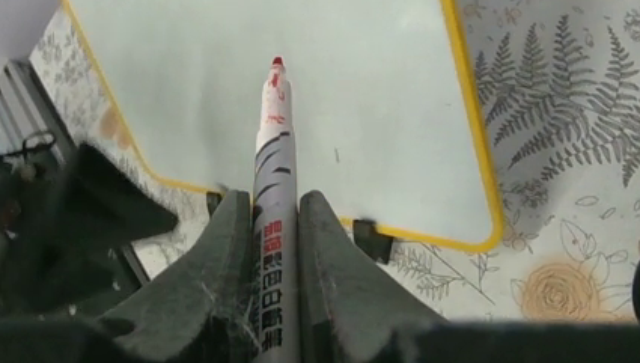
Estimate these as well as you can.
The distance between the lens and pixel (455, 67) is 32cm.
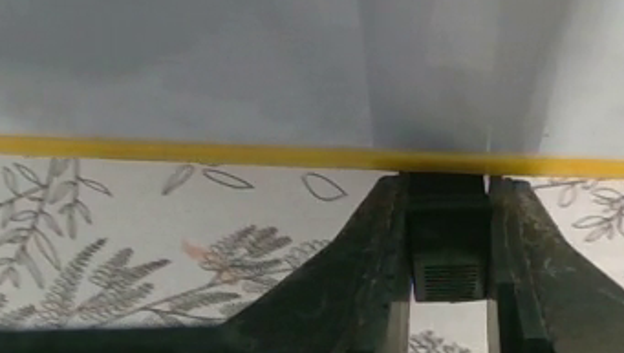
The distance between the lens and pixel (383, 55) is 15cm.
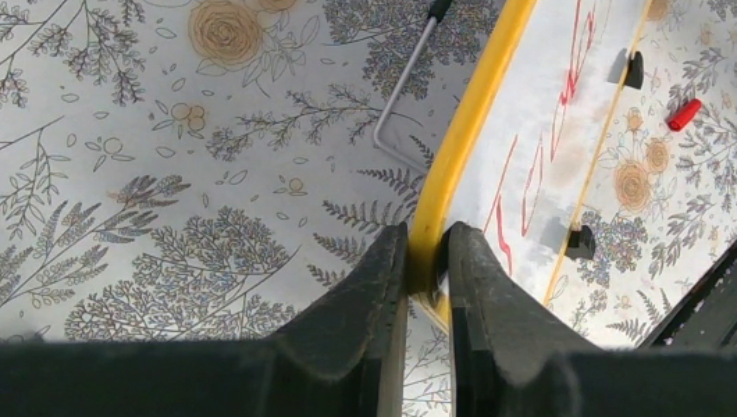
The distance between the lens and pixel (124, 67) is 31cm.
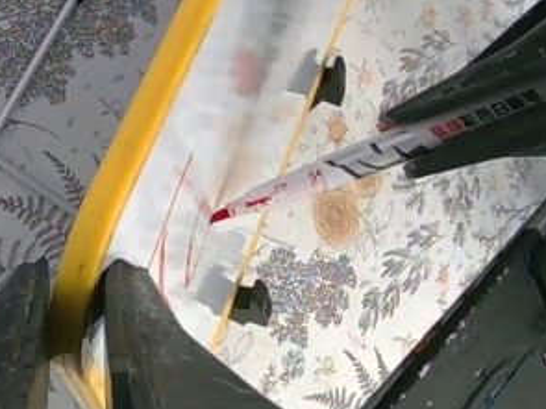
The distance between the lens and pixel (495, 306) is 62cm.
